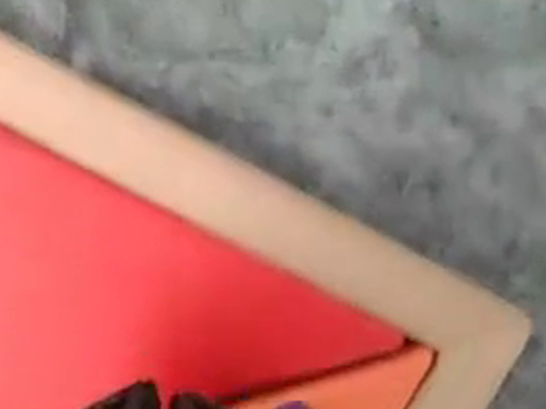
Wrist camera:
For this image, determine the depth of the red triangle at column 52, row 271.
4.9 inches.
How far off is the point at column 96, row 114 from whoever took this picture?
4.8 inches.
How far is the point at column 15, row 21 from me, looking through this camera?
5.0 inches.
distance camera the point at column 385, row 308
5.1 inches.
